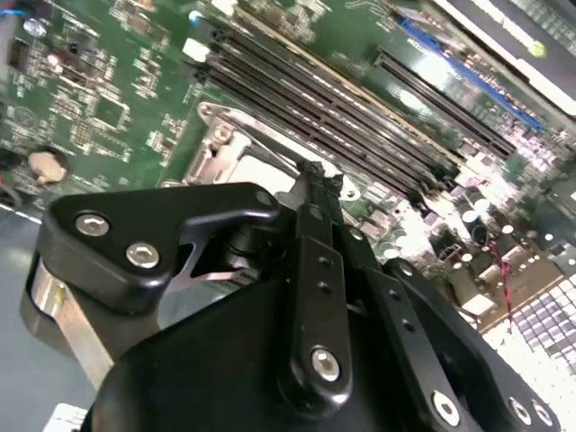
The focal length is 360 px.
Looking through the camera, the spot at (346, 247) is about 4.5in away.
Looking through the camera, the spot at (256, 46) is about 6.5in away.
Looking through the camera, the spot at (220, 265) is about 4.2in away.
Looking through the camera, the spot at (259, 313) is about 3.0in away.
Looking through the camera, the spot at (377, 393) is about 2.7in away.
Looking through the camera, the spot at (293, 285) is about 3.2in away.
